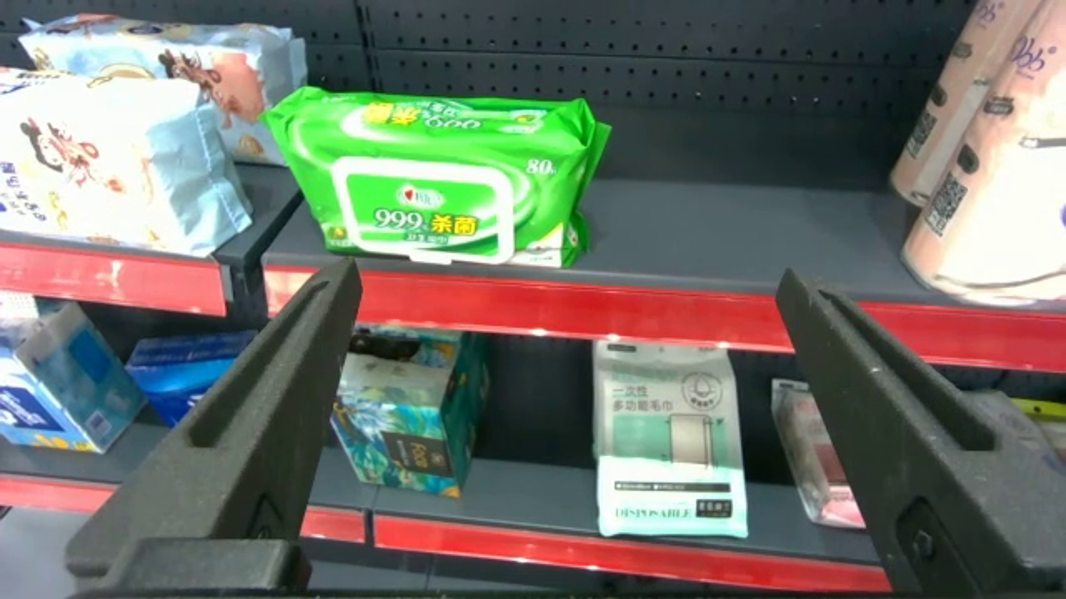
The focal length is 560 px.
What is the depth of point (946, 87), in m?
0.404
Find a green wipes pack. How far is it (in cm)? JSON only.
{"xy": [443, 175], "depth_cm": 33.0}
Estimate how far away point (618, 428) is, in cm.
65.8
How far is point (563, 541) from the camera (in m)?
0.633
